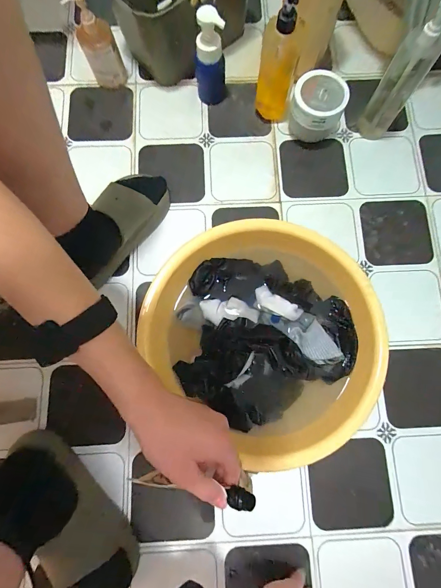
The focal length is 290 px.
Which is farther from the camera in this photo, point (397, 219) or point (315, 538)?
point (397, 219)

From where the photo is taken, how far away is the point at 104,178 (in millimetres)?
682

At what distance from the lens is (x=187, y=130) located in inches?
24.52

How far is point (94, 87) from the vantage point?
657mm

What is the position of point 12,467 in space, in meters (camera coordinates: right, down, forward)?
(-0.306, 0.257, 0.442)

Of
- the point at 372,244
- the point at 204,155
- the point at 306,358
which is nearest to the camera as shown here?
the point at 306,358

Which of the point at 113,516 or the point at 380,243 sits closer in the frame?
the point at 113,516

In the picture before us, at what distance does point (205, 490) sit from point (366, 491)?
0.364m

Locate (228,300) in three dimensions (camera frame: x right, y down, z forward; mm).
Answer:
(14, 9, 475)

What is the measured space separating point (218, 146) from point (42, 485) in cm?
67.3

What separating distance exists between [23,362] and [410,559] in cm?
74.1

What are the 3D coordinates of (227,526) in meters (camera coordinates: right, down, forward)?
(0.014, 0.390, 0.484)

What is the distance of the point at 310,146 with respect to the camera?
61.2 cm

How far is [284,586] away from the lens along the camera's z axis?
0.394 meters

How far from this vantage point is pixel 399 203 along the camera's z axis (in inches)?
22.72

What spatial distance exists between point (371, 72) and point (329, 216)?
34.3 centimetres

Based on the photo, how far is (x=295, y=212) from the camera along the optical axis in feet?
1.942

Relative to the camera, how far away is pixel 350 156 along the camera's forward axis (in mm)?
637

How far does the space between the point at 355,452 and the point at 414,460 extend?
9.8 centimetres

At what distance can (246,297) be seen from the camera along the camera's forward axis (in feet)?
1.576

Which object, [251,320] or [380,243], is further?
[380,243]

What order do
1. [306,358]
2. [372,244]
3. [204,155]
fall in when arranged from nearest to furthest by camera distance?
[306,358] → [372,244] → [204,155]

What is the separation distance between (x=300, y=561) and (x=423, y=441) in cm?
28.4
